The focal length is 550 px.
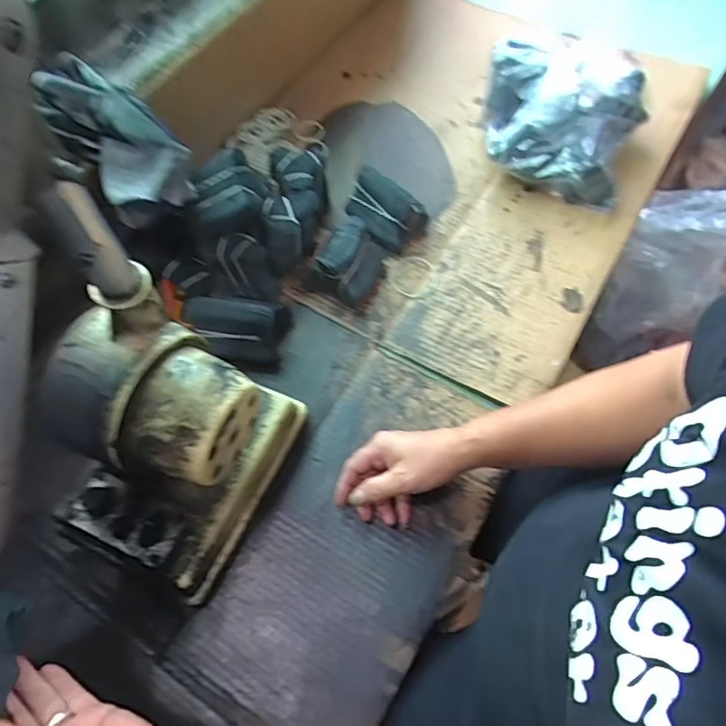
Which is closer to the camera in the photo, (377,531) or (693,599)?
(693,599)

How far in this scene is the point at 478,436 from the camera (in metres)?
0.51

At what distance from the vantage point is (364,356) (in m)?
0.64

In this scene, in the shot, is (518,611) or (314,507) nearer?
(518,611)

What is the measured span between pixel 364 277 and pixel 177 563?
14.43 inches

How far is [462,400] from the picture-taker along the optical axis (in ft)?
2.00

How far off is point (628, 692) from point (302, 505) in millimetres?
353

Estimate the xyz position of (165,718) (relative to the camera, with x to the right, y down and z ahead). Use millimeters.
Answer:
(-173, 312, 480)

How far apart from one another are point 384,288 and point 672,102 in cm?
55.1

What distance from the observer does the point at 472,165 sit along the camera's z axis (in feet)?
2.50

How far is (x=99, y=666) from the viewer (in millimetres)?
492

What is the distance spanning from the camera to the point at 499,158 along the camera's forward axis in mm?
704

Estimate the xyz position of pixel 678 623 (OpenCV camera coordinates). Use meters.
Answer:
(0.157, 0.130, 0.272)

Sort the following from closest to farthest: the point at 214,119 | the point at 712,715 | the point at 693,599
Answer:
the point at 712,715, the point at 693,599, the point at 214,119

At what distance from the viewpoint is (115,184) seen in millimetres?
530

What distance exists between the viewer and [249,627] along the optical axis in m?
0.52

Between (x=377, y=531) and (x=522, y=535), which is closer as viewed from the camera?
(x=522, y=535)

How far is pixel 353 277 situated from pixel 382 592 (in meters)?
0.34

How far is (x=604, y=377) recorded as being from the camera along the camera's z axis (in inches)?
18.96

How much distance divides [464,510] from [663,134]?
611 millimetres

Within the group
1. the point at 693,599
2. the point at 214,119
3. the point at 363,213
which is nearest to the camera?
the point at 693,599

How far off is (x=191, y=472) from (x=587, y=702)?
0.30 metres

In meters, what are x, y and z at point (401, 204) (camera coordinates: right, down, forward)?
(0.048, -0.197, 0.678)
